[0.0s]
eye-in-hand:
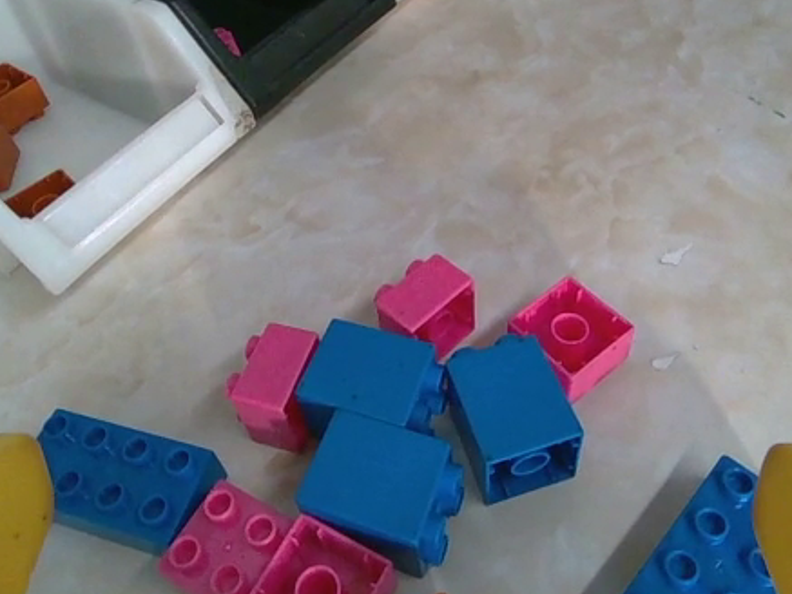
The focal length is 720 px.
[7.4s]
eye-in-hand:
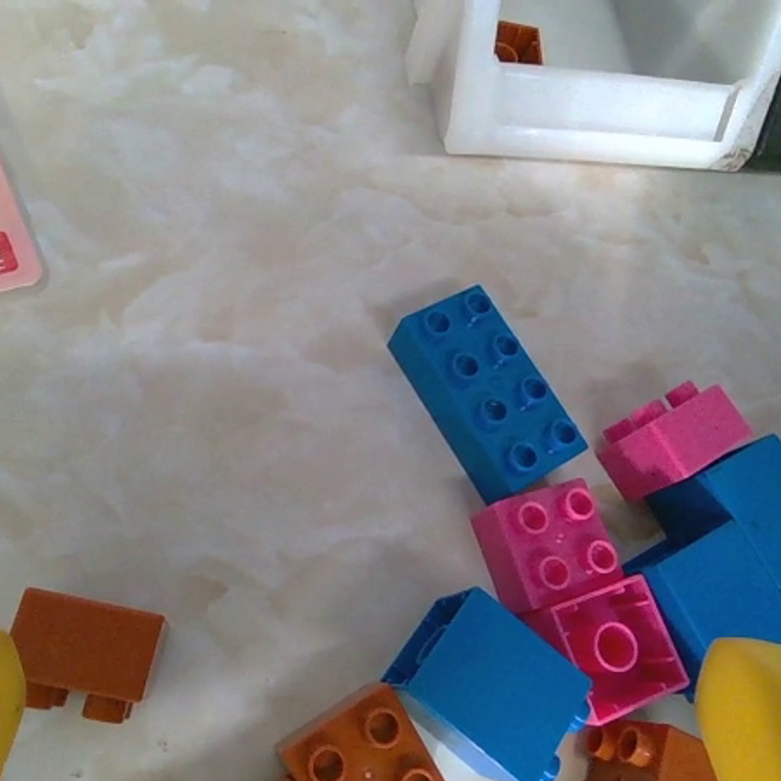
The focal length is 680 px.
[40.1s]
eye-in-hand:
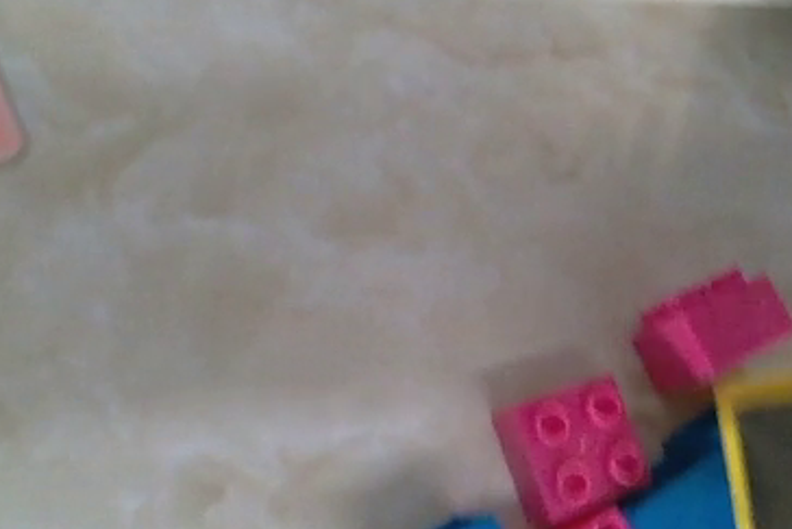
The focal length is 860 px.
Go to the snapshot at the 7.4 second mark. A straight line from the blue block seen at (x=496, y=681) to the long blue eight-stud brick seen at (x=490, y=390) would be 9 cm long.
